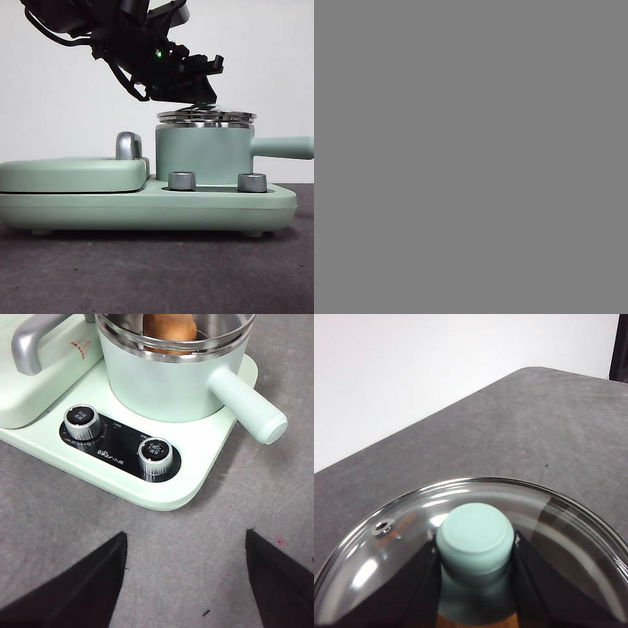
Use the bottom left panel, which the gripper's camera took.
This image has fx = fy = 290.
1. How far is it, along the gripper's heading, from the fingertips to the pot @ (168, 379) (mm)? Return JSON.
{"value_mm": 183}
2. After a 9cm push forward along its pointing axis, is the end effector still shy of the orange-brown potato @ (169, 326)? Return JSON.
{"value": true}
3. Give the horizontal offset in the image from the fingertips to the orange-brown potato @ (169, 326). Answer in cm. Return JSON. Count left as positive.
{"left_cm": 1.7}
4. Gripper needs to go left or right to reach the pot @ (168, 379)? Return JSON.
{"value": "left"}
